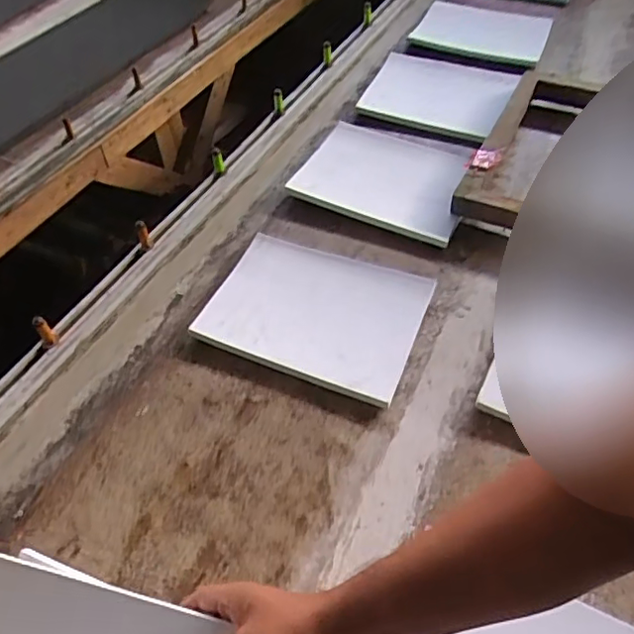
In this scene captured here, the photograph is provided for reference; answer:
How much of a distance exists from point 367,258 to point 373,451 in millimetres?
295

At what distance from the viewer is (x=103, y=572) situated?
582 millimetres

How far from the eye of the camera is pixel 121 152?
123.4cm

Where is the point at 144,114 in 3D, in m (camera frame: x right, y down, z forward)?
(-0.367, -0.430, 1.246)

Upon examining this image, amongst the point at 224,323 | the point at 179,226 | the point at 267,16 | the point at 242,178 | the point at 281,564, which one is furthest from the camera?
the point at 267,16

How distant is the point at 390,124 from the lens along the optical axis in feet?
3.463

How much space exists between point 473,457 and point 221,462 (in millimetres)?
274

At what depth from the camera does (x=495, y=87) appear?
1.110 m

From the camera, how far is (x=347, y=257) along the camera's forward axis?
2.700 feet

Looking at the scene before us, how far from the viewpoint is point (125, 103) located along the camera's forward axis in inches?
47.17

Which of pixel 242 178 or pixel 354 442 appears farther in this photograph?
pixel 242 178

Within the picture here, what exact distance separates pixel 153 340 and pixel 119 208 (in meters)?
0.711

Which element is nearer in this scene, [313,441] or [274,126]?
[313,441]

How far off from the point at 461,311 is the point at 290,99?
1.628 feet

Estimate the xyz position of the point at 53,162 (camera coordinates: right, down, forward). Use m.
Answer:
(-0.476, -0.279, 1.062)

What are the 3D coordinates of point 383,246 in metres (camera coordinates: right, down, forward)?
(0.097, -0.103, 0.851)

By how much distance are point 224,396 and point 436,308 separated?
0.295 metres

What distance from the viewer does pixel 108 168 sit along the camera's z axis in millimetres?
1193

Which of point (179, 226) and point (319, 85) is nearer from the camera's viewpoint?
point (179, 226)

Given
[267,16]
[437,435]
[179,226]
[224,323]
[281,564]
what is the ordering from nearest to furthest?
[281,564]
[437,435]
[224,323]
[179,226]
[267,16]

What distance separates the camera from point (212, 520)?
2.004ft

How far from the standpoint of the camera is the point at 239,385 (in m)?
0.716

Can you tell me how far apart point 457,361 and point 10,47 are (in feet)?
4.231
